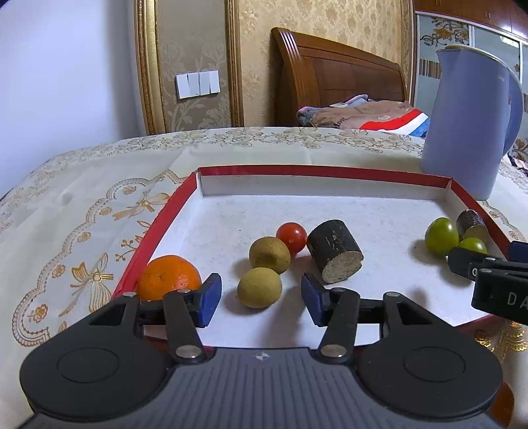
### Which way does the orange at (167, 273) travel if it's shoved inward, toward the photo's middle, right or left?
Right.

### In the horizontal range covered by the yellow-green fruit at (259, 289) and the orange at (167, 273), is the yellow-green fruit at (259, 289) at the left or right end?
Right.

